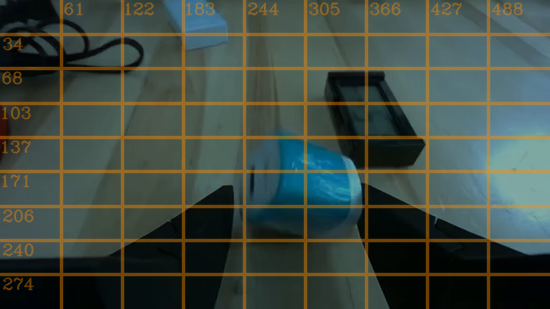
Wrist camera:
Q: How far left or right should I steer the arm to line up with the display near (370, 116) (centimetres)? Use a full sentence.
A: The off-center distance of the display near (370, 116) from the gripper centerline is 3.9 centimeters to the right.
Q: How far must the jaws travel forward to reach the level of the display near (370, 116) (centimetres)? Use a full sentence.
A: The fingertips would draw level with the display near (370, 116) after a forward move of 4.6 centimeters.
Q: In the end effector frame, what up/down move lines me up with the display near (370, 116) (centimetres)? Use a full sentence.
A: On the wrist cam picture, the display near (370, 116) is away from where the fingers aim, vertically, by 2.2 centimeters up.
